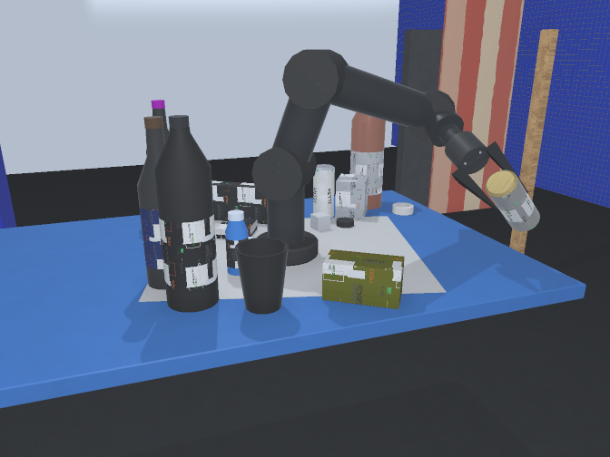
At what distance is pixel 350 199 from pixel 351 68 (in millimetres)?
401

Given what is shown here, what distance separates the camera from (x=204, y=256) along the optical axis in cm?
79.6

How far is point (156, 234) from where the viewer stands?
858 millimetres

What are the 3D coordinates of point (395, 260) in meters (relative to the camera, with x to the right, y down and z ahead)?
(0.151, 0.054, 0.847)

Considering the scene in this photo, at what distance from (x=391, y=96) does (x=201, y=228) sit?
46.7 cm

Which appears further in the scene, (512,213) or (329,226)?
(329,226)

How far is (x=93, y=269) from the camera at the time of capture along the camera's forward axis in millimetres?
977

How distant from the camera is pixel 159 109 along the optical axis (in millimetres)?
1139

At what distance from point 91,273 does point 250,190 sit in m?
0.42

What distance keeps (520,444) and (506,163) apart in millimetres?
987

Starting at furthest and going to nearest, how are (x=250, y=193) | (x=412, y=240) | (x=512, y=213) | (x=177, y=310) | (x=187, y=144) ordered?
(x=250, y=193)
(x=412, y=240)
(x=512, y=213)
(x=177, y=310)
(x=187, y=144)

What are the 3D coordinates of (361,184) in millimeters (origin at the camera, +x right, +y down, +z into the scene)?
(140, -109, 1247)

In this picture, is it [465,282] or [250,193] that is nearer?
[465,282]

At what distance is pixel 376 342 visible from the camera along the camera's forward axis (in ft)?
6.65

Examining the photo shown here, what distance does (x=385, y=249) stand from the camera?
1.08 m

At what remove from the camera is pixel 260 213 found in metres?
1.24

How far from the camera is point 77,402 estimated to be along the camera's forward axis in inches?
65.24
